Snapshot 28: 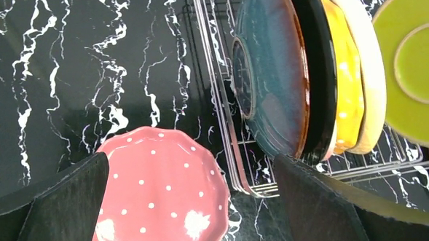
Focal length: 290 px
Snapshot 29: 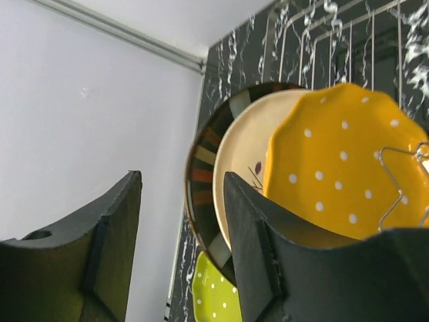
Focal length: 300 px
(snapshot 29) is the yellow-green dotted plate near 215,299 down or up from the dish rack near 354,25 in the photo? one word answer Down
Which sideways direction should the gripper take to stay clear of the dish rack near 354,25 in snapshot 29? Left
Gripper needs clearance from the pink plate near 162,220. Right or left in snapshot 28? Right
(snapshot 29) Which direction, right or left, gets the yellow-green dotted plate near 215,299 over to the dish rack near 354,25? Right
